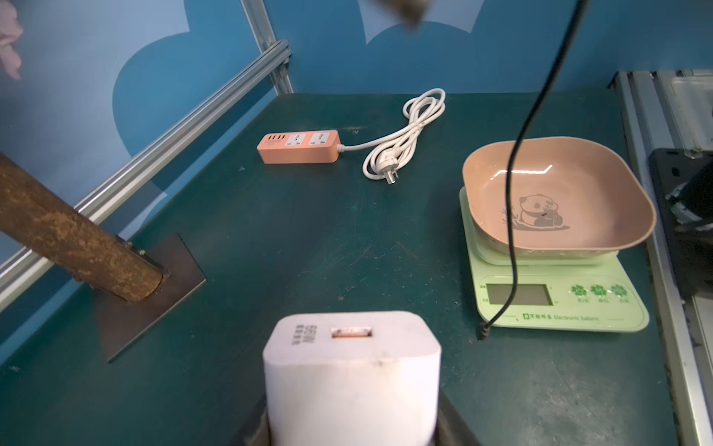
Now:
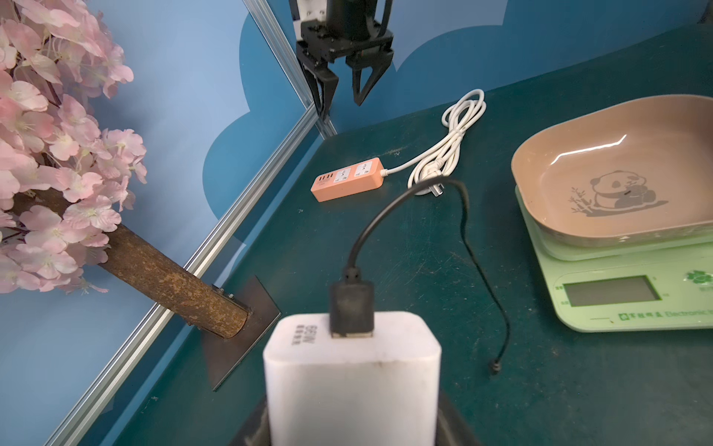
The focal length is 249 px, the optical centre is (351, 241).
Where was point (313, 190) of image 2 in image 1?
[260, 148]
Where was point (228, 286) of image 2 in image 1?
[139, 240]
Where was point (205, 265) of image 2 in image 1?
[108, 210]
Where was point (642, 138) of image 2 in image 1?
[561, 171]
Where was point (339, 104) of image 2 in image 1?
[301, 61]
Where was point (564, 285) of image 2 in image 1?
[486, 285]
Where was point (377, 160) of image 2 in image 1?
[335, 132]
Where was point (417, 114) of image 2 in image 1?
[380, 96]
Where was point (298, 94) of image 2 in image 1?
[254, 33]
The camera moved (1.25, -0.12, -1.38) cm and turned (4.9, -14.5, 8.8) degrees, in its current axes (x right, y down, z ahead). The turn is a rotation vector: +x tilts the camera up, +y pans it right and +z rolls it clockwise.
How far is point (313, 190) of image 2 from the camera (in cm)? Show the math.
Match in image 1: (260, 148)
Lens distortion: small
With the camera's turn undone = (260, 148) rotated by (-4.9, 14.5, -8.8) degrees = (318, 185)
Shift in x = 318 - 313 = 5 px, too small to triangulate
Depth ≈ 51.6 cm
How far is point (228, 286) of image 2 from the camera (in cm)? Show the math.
Match in image 1: (139, 240)
Lens distortion: small
With the camera's turn undone = (139, 240) rotated by (-4.9, 14.5, -8.8) degrees = (232, 283)
Shift in x = 232 - 228 = 4 px, too small to triangulate
Depth ≈ 50.4 cm
